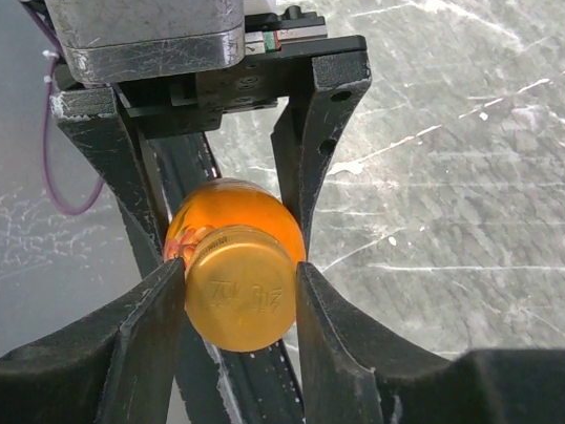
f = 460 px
How far do I shift left or right to line up with the bottle located at column 233, row 236 (cm)? Answer in JSON. Count right as positive. -> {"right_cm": -0.2}
What distance along the pointing axis separates the jaws from the bottle located at column 233, row 236 (cm)? Answer in JSON. -> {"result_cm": 1.2}
